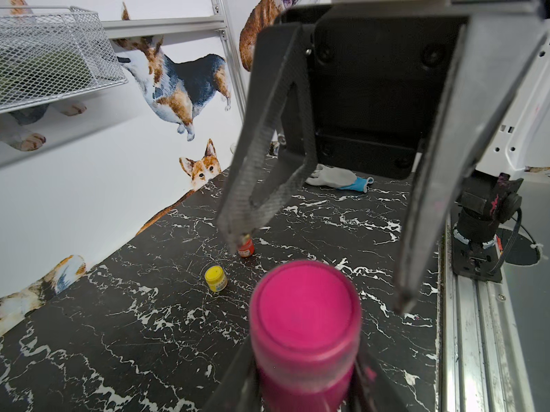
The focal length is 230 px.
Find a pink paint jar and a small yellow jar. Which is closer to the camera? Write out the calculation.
Pink paint jar: at (305, 309), depth ≈ 6.4 cm
Small yellow jar: at (216, 278), depth ≈ 42.5 cm
Comparison: 6.4 < 42.5
Closer: pink paint jar
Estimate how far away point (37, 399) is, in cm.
33.1
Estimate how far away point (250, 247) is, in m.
0.49
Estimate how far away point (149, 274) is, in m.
0.49
